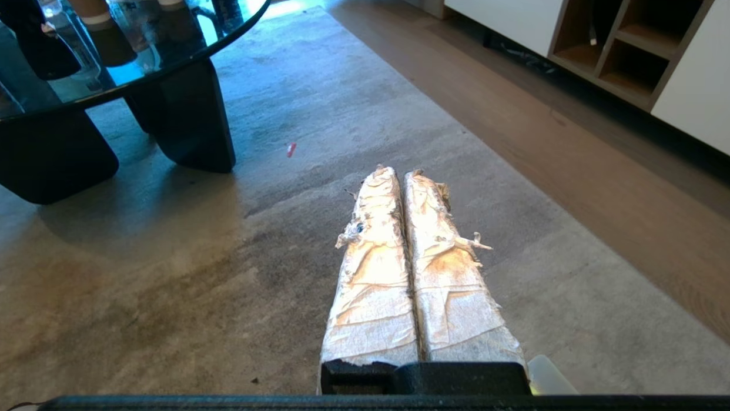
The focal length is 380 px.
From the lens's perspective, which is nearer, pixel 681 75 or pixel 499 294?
pixel 499 294

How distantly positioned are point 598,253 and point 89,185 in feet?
4.469

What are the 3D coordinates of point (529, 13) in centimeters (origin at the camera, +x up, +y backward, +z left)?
(64.5, -125.5, -55.2)

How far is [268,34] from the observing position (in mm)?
1748

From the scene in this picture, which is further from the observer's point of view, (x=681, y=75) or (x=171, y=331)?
(x=681, y=75)

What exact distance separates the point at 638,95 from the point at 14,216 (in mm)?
1763

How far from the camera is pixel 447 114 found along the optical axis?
1249mm

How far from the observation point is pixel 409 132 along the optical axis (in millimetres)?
1192

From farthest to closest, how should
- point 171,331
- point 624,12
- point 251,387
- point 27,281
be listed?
point 624,12 → point 27,281 → point 171,331 → point 251,387

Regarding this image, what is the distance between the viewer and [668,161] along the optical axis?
1.048m

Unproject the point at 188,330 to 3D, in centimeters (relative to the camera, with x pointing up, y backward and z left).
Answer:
(-25.9, -77.7, 36.6)

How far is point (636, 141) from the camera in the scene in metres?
1.113

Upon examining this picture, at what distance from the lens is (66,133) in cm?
96.9

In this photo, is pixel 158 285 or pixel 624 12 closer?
pixel 158 285

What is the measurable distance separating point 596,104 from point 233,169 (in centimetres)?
120.1

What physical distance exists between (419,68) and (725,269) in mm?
1105

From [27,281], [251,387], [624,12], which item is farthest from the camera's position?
[624,12]

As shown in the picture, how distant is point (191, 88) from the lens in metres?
0.880

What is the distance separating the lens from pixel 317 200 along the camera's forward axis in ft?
3.307

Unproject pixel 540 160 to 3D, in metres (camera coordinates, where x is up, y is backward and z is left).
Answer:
(0.130, -1.079, -0.504)

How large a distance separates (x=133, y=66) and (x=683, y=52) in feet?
3.971

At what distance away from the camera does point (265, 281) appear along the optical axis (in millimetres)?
847

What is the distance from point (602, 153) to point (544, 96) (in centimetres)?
32.1
